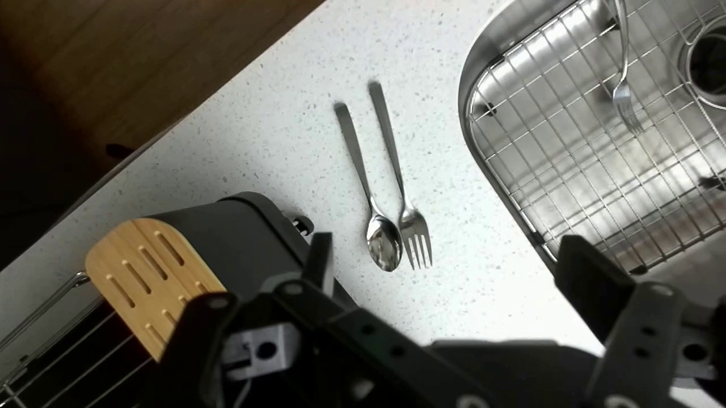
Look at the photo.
Which is the more faraway one, the slotted wooden insert seen at <150, 277> or the spoon seen at <382, 235>?
=> spoon
Say the depth of the counter seen at <271, 136>. Use centimeters.
=> 40.6
Measure the point at <344, 20> to the spoon seen at <382, 235>, straight line. Use centimeters.
=> 20.2
